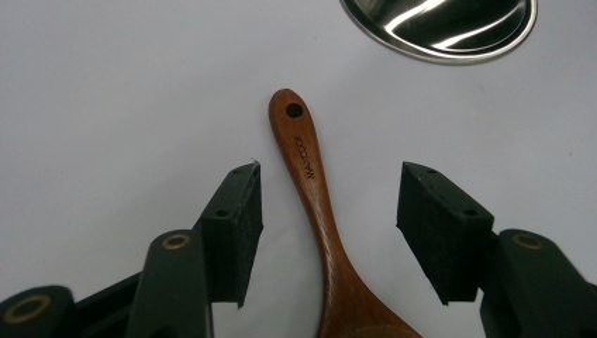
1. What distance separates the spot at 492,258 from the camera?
69 mm.
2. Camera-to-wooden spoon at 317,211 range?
149 mm.
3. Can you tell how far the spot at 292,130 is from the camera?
164 mm.
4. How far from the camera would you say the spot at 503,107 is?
190 mm.
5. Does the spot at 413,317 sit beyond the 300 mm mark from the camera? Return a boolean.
False
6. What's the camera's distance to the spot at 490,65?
203 mm.
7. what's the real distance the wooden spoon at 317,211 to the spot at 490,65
158 mm.
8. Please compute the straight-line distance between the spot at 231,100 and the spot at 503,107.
169 mm.
